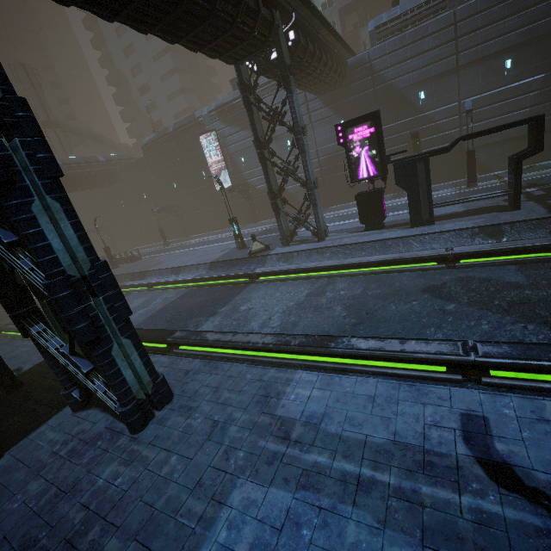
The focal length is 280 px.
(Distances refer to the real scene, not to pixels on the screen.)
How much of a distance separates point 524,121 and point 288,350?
44.2ft

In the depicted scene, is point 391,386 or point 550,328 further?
point 550,328

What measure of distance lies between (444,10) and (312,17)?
12.2 metres

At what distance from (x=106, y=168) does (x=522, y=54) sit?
4644cm

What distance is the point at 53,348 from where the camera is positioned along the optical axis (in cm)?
633

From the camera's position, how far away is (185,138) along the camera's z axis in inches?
1330

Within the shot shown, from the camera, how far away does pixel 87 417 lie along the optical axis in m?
7.09

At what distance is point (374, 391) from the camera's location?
17.6 feet

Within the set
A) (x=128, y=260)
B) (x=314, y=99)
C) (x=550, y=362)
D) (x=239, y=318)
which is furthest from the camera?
(x=128, y=260)

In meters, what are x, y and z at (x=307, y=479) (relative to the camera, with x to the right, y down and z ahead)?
(0.49, 3.09, 4.19)

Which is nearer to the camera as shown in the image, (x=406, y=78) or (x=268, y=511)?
(x=268, y=511)

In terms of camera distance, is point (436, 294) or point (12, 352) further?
point (12, 352)

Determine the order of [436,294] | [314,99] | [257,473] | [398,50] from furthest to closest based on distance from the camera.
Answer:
1. [314,99]
2. [398,50]
3. [436,294]
4. [257,473]

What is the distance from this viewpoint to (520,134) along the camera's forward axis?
2084 cm

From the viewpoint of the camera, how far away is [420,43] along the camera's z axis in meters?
21.2

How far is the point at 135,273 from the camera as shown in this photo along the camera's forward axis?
25.0 meters

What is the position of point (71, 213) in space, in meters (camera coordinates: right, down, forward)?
(-3.88, -1.17, 5.23)

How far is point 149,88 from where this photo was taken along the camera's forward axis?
163 ft

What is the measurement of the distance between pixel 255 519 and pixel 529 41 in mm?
30381

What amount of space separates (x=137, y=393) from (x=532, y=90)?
29.9 meters

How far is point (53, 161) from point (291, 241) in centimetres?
1480

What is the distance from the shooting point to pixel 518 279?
948 centimetres

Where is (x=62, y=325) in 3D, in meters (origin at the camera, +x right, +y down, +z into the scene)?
(-5.53, 1.28, 7.15)
